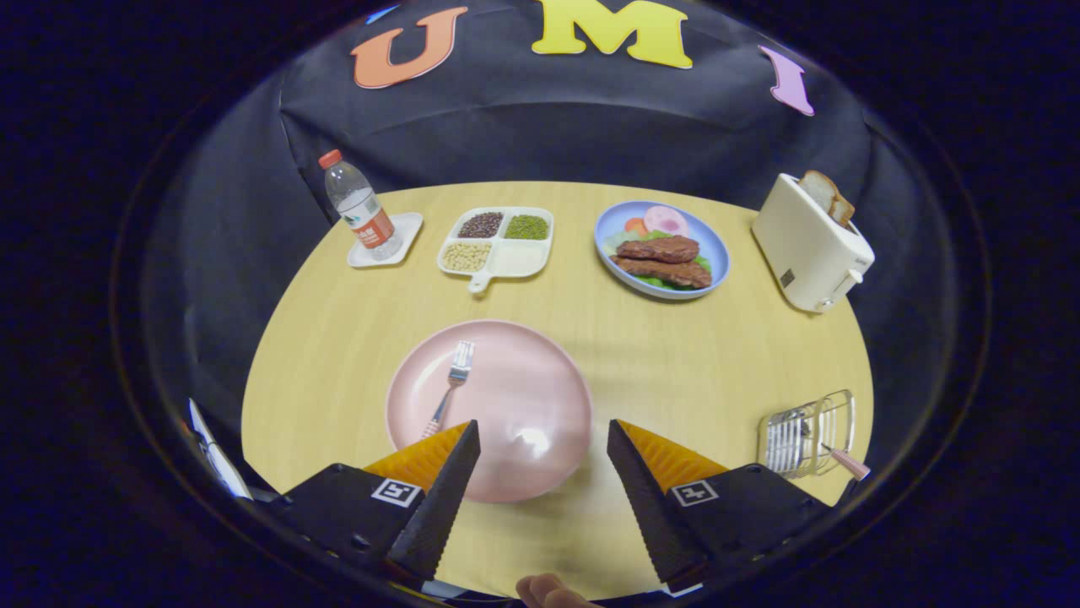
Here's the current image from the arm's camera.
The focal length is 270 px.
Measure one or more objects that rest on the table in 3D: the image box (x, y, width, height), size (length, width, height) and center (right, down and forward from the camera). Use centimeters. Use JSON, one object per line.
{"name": "white divided dish", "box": [436, 207, 118, 87], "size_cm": [19.3, 14.9, 1.9], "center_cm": [-6.0, -9.5, 38.8]}

